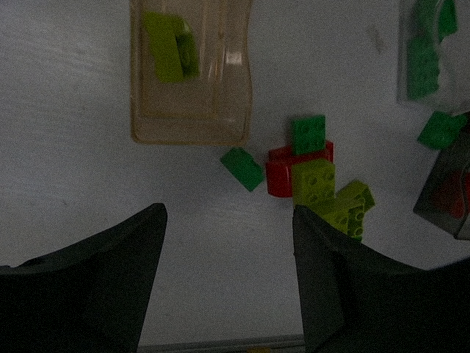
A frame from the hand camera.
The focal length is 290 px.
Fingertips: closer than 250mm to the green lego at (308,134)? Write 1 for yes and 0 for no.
1

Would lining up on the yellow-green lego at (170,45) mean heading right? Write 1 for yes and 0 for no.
0

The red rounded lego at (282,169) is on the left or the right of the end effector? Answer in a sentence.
Measured against the claw, the red rounded lego at (282,169) lies right.

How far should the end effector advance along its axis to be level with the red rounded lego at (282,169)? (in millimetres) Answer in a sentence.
Counting only the direction the gripper points, the red rounded lego at (282,169) is ahead of the jaw tips by 86mm.

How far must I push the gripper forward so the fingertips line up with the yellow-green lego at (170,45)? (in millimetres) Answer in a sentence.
The gripper's remaining advance to be level with the yellow-green lego at (170,45) is 121mm.

